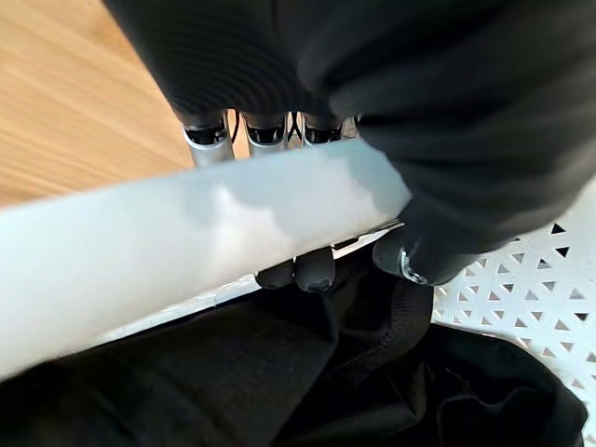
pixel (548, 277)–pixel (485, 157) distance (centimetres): 15.0
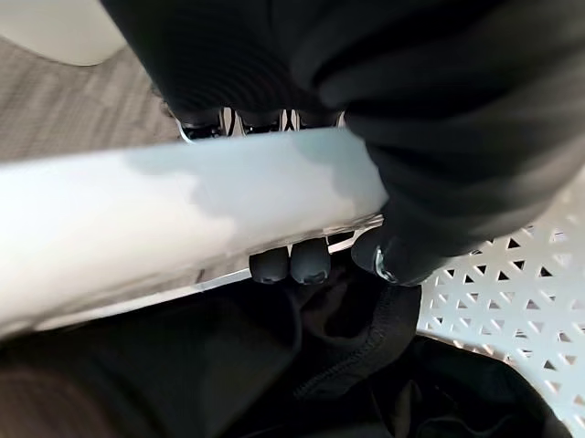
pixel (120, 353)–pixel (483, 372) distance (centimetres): 19.5
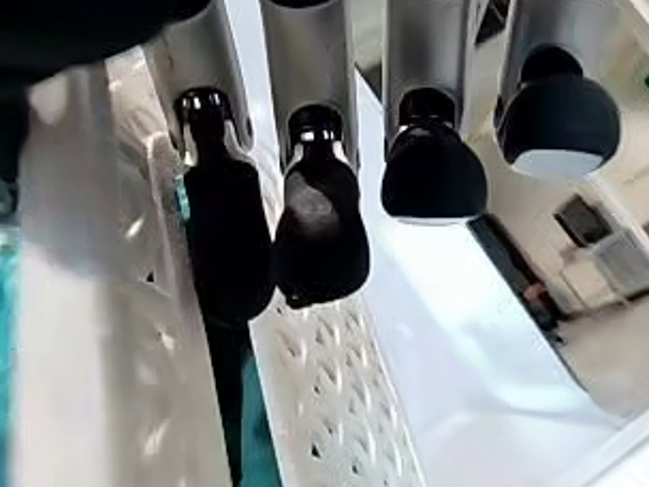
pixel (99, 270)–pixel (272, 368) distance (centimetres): 4.4
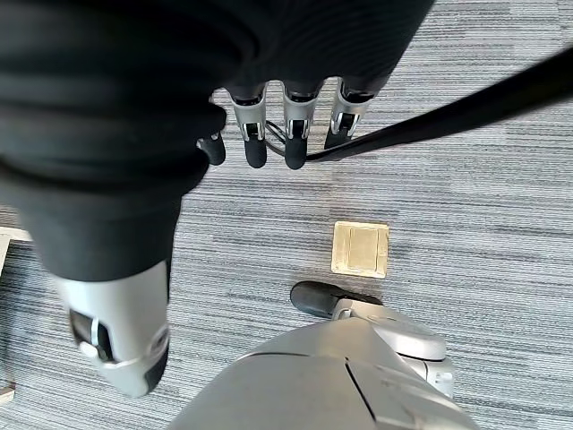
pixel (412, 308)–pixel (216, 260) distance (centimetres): 40.9
